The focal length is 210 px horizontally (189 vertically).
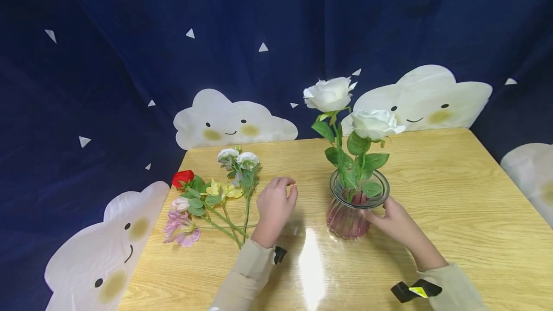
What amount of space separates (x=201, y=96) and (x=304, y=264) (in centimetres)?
58.7

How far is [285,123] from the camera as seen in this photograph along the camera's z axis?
693 millimetres

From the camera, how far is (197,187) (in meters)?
0.684

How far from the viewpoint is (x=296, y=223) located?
1.825ft

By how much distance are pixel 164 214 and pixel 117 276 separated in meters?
0.197

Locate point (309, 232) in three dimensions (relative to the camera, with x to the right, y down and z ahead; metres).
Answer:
(0.093, 0.225, 0.539)

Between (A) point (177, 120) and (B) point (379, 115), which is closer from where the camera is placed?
(B) point (379, 115)

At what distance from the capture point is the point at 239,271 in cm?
34.2

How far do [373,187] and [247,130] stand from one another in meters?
0.475

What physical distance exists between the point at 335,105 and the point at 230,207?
465mm

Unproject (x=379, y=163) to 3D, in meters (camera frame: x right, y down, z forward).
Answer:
(0.185, 0.015, 0.362)

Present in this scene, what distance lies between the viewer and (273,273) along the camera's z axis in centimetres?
49.5

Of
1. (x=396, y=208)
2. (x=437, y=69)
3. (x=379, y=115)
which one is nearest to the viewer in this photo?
(x=379, y=115)

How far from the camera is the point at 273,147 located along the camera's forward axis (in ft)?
2.520

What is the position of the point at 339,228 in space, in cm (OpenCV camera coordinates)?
(15.4, 19.2, 48.5)

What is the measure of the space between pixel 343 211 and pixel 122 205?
0.532 metres

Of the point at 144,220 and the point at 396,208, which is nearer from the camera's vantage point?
the point at 396,208

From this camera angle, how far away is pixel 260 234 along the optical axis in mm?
367

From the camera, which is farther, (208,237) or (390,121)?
(208,237)

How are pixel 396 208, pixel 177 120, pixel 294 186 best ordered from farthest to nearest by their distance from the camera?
pixel 177 120
pixel 294 186
pixel 396 208

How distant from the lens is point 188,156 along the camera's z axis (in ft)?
2.649

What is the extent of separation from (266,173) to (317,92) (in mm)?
422

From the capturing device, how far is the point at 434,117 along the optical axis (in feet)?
2.079
